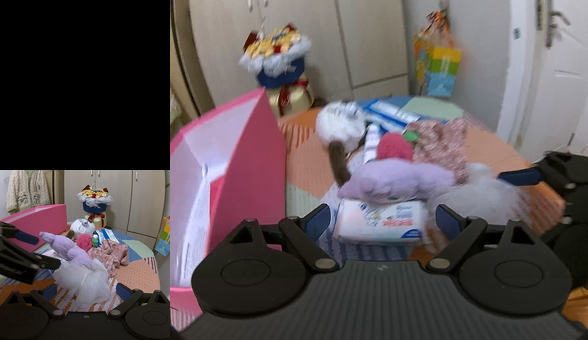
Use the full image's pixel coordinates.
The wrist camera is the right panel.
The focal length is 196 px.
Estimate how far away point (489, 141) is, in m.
0.285
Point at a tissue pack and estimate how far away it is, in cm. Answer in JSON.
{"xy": [382, 222], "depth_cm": 17.3}
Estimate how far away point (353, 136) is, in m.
0.246
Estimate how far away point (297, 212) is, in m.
0.210
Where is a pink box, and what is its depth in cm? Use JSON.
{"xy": [248, 162], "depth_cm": 14.6}
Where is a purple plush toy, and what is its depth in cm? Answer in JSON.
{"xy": [394, 180], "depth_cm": 15.7}
